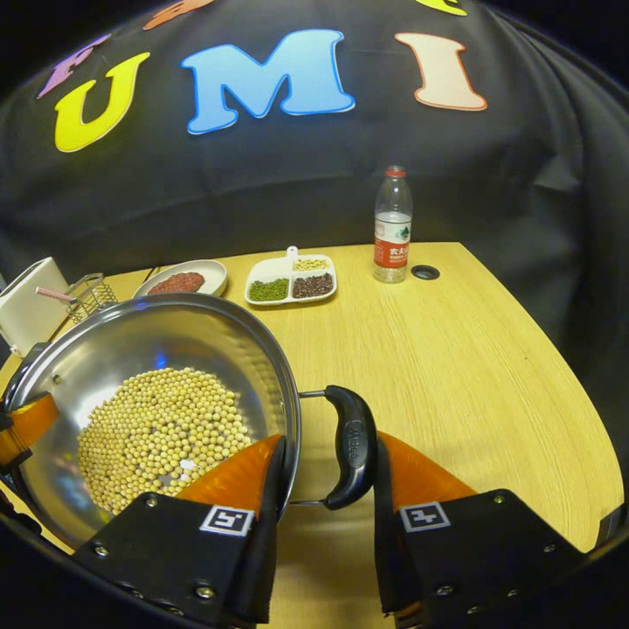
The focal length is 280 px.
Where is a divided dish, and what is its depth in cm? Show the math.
Location: (290, 279)
Edge pixels: (248, 280), (335, 270)
Size in pixels = √((335 - 248)² + (280 - 270)²) = 88 px
Actual size ≈ 16.3 cm
Depth = focal length · actual size / size in pixels = 280 · 16.3 / 88 = 51.9 cm
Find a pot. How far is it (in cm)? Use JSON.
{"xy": [143, 349], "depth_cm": 22.8}
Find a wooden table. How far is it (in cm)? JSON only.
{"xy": [475, 367], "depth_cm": 30.8}
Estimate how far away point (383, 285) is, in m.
0.479
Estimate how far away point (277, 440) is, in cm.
12.5
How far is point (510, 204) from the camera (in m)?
0.492
